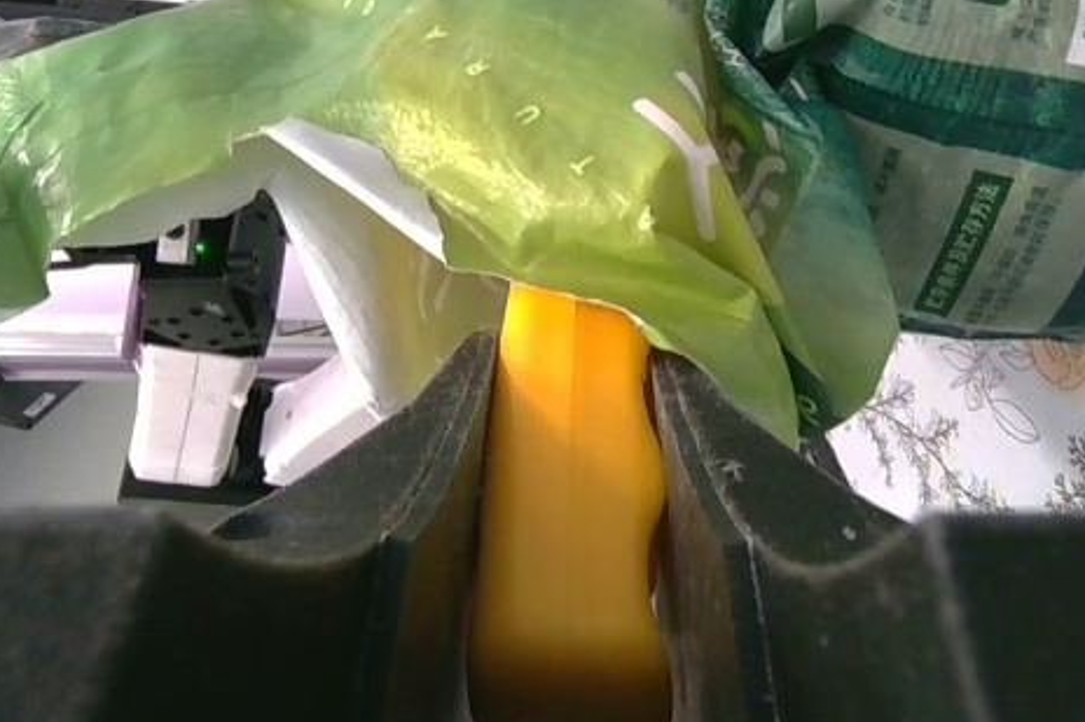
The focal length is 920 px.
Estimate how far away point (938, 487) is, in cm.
27.3
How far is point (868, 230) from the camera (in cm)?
14.4
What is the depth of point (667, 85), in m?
0.134
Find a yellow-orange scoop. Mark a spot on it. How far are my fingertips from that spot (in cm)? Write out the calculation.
Where the fingertips would meet: pixel (576, 352), depth: about 14.9 cm
Yellow-orange scoop: pixel (571, 681), depth: about 9.0 cm
Ahead = object depth - fingertip depth = 9.0 - 14.9 = -5.9 cm
Right of the fingertips: about 0.0 cm
Down from the fingertips: about 2.5 cm
Total distance = sqrt(ahead^2 + right^2 + down^2) = sqrt((-5.9)^2 + 0.0^2 + 2.5^2) = 6.4 cm
